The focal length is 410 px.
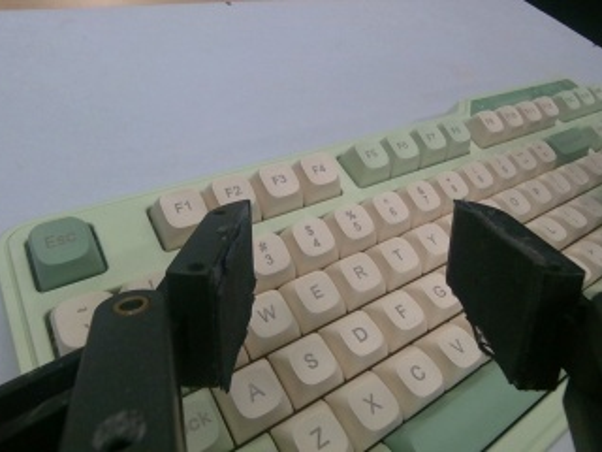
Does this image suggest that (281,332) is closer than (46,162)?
Yes

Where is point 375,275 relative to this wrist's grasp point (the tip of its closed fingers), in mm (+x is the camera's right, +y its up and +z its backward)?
(14, -11, -32)

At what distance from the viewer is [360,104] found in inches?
10.85

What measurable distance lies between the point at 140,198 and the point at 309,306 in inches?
2.83

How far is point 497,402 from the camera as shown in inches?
4.96

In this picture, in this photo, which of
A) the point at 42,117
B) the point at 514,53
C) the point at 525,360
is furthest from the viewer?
the point at 514,53

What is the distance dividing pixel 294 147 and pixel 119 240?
0.401 ft

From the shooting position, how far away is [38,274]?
4.72 inches

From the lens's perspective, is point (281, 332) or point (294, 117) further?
point (294, 117)

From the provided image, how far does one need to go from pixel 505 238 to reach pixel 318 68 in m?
0.24

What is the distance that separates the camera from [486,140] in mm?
214

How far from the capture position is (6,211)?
169mm

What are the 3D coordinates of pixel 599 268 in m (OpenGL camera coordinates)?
(0.129, -0.018, -0.172)

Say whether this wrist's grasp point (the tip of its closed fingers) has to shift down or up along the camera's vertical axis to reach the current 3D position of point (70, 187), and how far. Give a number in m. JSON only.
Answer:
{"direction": "up", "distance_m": 0.024}

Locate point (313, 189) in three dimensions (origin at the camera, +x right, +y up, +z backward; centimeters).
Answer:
(0.5, 1.4, -16.1)

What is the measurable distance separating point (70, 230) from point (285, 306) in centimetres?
6.9

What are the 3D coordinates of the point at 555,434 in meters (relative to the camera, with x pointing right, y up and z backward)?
(0.082, -0.067, -0.129)

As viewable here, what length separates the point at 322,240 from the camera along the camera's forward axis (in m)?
0.15

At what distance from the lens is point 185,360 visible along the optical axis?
0.07 m

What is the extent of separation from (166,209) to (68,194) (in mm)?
74

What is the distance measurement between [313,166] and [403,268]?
0.175 ft

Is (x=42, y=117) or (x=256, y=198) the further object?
(x=42, y=117)

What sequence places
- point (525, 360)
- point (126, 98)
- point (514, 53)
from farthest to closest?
point (514, 53) → point (126, 98) → point (525, 360)

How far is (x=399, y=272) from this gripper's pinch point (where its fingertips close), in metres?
0.04

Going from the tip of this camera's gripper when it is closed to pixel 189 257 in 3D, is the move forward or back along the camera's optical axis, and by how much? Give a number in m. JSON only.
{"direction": "back", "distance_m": 0.042}

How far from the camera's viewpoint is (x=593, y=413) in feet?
0.20

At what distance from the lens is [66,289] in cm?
12.2
